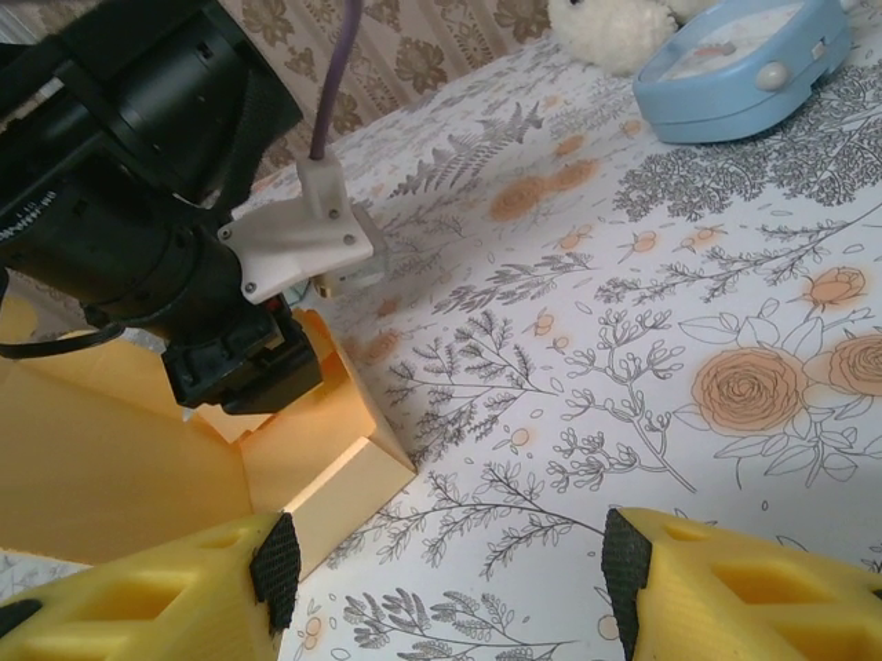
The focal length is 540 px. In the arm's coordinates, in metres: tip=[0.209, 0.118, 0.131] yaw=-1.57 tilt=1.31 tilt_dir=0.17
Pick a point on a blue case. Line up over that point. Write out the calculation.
Blue case: at (744, 64)
Going straight down, the gripper lands: below the image
Gap right in the image ≈ 0.127 m
Gap up in the image ≈ 0.227 m
Image right, in the arm's axes = (cos(yaw), sin(yaw)) = (cos(-1.57), sin(-1.57)) = (0.001, -1.000)
Image up, in the arm's axes = (-sin(yaw), cos(yaw)) = (1.000, 0.001)
Move = gap right * image right + gap up * image up = 0.127 * (0.001, -1.000) + 0.227 * (1.000, 0.001) = (0.227, -0.127) m
Target = tip + move = (0.209, 0.118) + (0.227, -0.127) = (0.436, -0.009) m
Distance to move = sqrt(0.227^2 + (-0.127)^2) = 0.260 m
Lined up before the move (within 0.02 m)? 0.260 >= 0.02, so no
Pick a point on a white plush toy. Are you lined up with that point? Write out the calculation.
White plush toy: at (619, 28)
Going straight down, the gripper lands: below the image
Gap right in the image ≈ 0.100 m
Gap up in the image ≈ 0.371 m
Image right, in the arm's axes = (cos(yaw), sin(yaw)) = (cos(-1.57), sin(-1.57)) = (0.001, -1.000)
Image up, in the arm's axes = (-sin(yaw), cos(yaw)) = (1.000, 0.001)
Move = gap right * image right + gap up * image up = 0.100 * (0.001, -1.000) + 0.371 * (1.000, 0.001) = (0.371, -0.100) m
Target = tip + move = (0.209, 0.118) + (0.371, -0.100) = (0.580, 0.018) m
Distance to move = sqrt(0.371^2 + (-0.100)^2) = 0.384 m
Lined up (within 0.02 m)? 0.384 >= 0.02, so no
